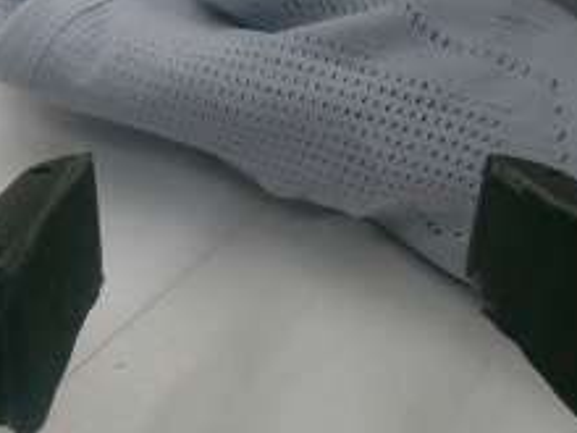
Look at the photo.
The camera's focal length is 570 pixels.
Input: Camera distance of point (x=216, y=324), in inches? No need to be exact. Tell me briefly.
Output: The z-distance from the camera to point (x=216, y=324) is 7 inches.
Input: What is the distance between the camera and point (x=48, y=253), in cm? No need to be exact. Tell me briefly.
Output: Looking through the camera, point (x=48, y=253) is about 8 centimeters away.
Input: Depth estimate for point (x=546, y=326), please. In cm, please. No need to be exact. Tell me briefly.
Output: Relative to the camera, point (x=546, y=326) sits at a depth of 9 centimeters.
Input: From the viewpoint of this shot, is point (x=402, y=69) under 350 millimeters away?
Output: Yes.
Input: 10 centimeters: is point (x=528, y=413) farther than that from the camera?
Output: Yes.
